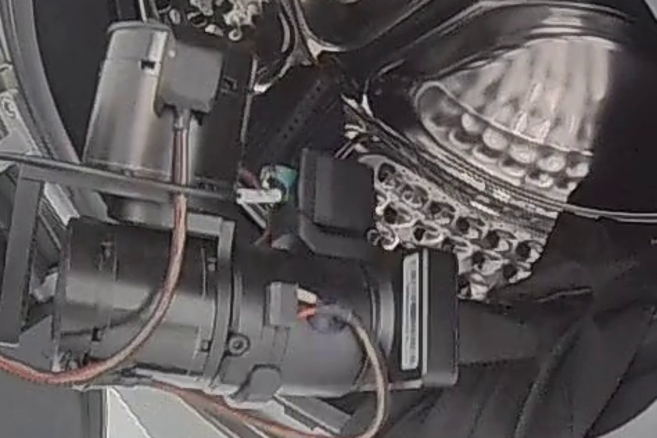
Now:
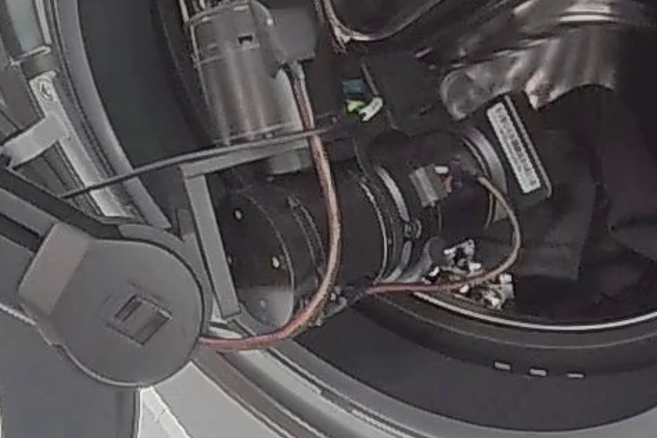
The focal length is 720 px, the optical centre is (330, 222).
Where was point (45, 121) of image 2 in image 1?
[9, 136]
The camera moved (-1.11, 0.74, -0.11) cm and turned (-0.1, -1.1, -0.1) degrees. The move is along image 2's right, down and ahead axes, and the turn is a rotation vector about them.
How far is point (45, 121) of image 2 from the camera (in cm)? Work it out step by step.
Same point in image 1: (9, 136)
Lens distortion: too large to triangulate
Depth by eye ≈ 36.1 cm
